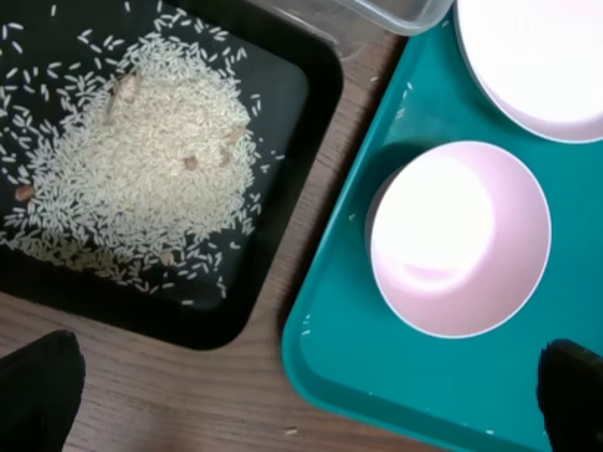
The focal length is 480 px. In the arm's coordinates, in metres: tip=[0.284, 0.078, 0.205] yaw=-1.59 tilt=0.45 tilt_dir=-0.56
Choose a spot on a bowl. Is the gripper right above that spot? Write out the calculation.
Bowl: pixel (461, 214)
Spot straight below the gripper: (230, 217)
Offset right in the image ≈ 0.155 m
Offset up in the image ≈ 0.001 m
Image right, in the arm's axes = (cos(yaw), sin(yaw)) = (cos(-1.59), sin(-1.59)) = (-0.019, -1.000)
Image up, in the arm's axes = (-sin(yaw), cos(yaw)) = (1.000, -0.019)
Move = offset right * image right + offset up * image up = 0.155 * (-0.019, -1.000) + 0.001 * (1.000, -0.019) = (-0.002, -0.155) m
Goal = tip + move = (0.284, 0.078) + (-0.002, -0.155) = (0.282, -0.077) m
Distance to move = sqrt((-0.002)^2 + (-0.155)^2) = 0.155 m
Lined up (within 0.02 m)? 0.155 >= 0.02, so no
